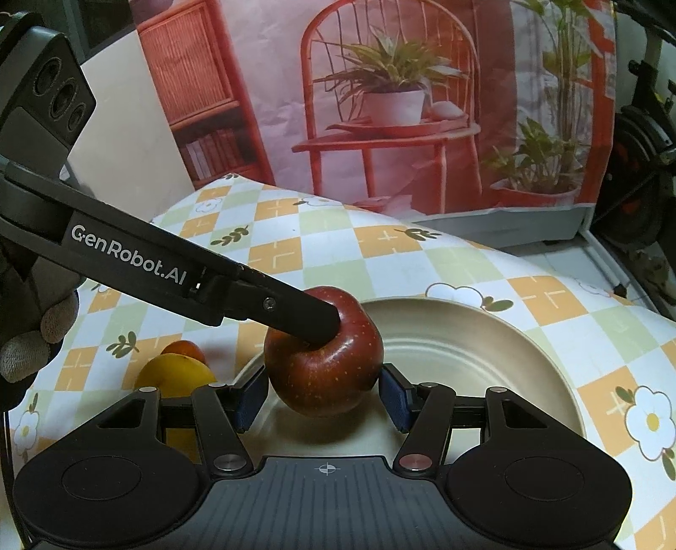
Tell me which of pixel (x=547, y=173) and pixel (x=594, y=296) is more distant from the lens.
pixel (x=547, y=173)

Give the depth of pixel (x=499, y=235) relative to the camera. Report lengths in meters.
0.869 m

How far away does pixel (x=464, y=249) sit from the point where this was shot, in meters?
0.265 m

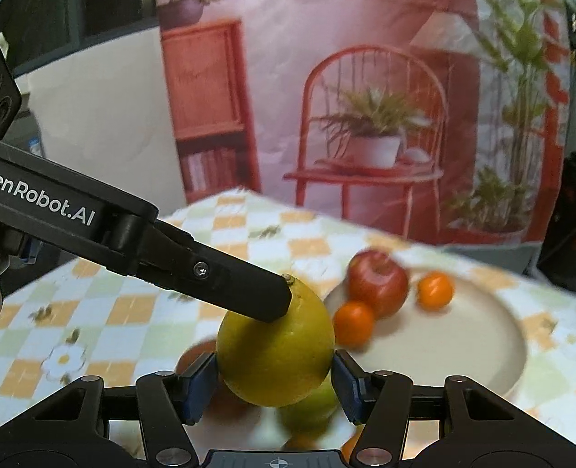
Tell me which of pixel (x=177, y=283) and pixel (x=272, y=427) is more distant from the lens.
pixel (x=272, y=427)

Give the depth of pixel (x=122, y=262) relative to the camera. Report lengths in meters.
0.076 m

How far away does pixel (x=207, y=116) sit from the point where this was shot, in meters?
0.825 m

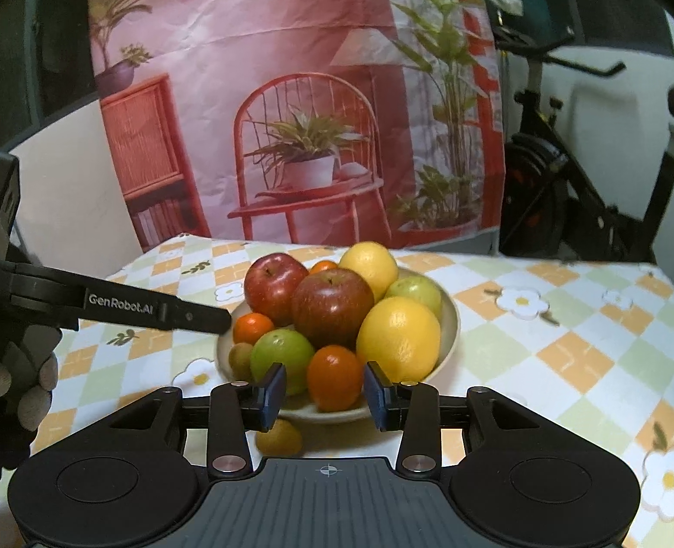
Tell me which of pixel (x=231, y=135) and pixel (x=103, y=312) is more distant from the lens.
pixel (x=231, y=135)

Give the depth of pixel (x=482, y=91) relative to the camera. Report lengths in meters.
0.898 m

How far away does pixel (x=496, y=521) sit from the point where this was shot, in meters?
0.036 m

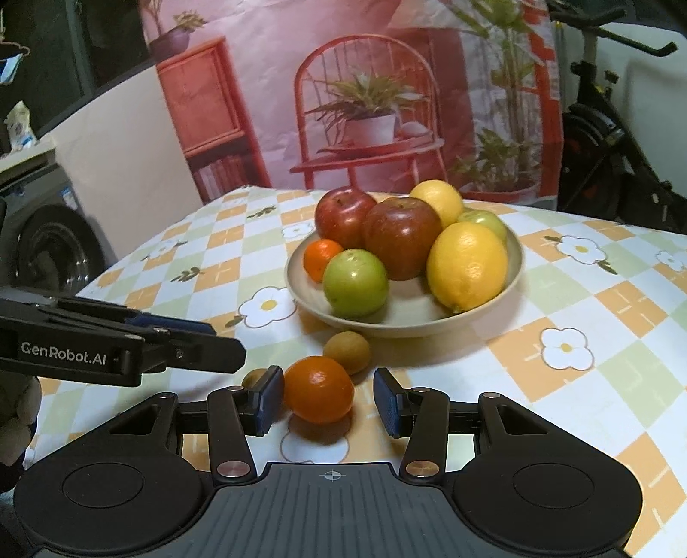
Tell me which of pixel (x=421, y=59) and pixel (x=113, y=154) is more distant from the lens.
pixel (x=113, y=154)

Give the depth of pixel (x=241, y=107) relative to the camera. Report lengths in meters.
0.719 m

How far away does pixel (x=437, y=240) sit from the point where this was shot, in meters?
0.207 m

